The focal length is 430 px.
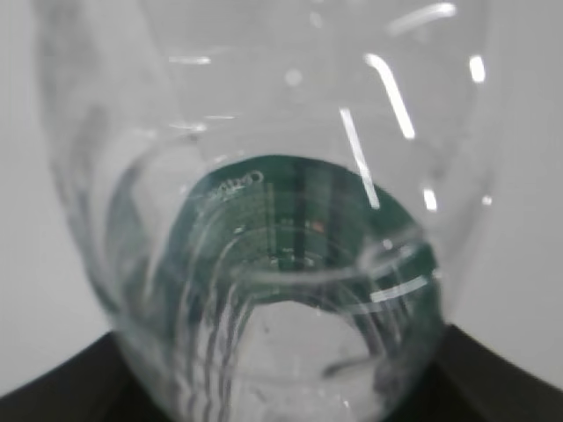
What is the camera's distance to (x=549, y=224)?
275 mm

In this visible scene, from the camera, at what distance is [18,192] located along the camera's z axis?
338mm

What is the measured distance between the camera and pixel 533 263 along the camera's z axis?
0.900 feet

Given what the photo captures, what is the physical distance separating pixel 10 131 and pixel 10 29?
0.089 metres

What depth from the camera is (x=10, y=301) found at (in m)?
0.312

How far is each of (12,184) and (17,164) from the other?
0.055ft

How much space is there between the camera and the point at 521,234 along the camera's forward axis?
27.9cm

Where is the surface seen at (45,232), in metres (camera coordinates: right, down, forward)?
(-0.191, 0.030, 0.348)

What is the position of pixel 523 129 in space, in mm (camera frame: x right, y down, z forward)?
(159, -44, 289)

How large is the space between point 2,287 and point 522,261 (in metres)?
0.354

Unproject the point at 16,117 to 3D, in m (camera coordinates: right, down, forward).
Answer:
(-0.216, -0.063, 0.351)

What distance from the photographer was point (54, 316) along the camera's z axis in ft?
1.110

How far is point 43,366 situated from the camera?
1.054 feet

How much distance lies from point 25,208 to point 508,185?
354mm

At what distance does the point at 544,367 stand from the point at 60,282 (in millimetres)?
348

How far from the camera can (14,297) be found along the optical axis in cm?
31.6

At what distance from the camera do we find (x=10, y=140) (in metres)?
0.343
